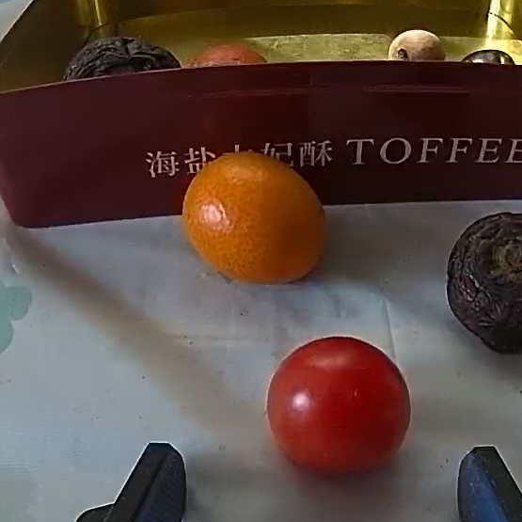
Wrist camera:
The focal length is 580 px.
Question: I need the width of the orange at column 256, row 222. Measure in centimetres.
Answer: About 3.8 centimetres.

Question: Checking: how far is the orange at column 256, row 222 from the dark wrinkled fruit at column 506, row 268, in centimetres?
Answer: About 6.5 centimetres, straight-line.

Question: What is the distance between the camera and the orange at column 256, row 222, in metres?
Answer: Maybe 0.143 metres.

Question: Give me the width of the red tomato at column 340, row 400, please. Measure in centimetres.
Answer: Somewhere near 2.9 centimetres.

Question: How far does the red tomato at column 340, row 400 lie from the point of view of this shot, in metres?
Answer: Its depth is about 0.111 metres.

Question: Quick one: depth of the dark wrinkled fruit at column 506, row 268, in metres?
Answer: The depth is 0.143 metres.

